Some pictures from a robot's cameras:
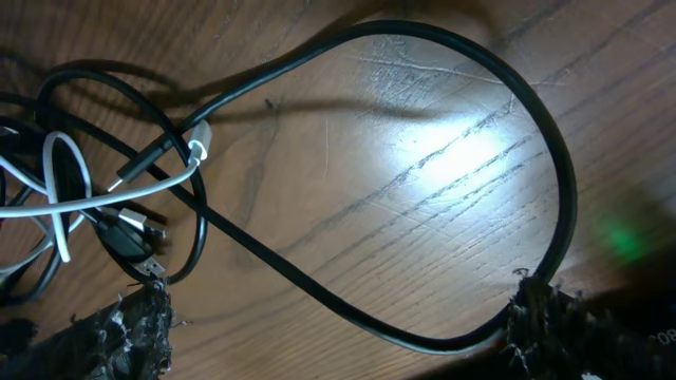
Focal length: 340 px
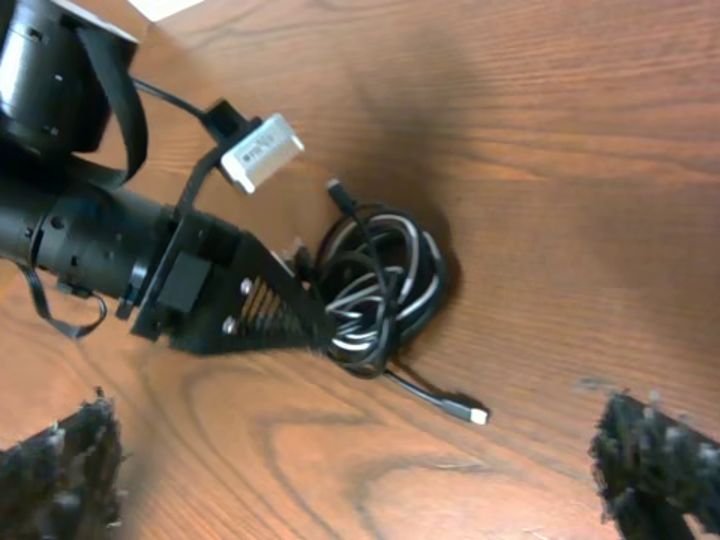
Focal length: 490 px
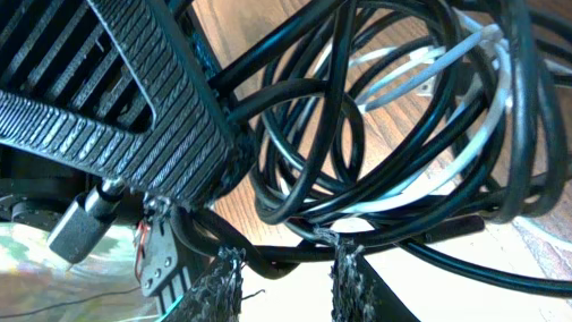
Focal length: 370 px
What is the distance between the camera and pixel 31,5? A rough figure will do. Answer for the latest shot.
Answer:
6 centimeters
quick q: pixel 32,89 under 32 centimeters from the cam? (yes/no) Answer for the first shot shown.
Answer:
Yes
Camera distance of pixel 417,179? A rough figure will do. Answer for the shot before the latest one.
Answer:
37 centimeters
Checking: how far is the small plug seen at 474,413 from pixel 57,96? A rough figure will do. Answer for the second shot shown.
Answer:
26 centimeters
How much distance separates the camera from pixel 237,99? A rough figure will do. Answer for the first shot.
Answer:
15 centimeters
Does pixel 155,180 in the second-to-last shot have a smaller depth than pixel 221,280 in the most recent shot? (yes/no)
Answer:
No
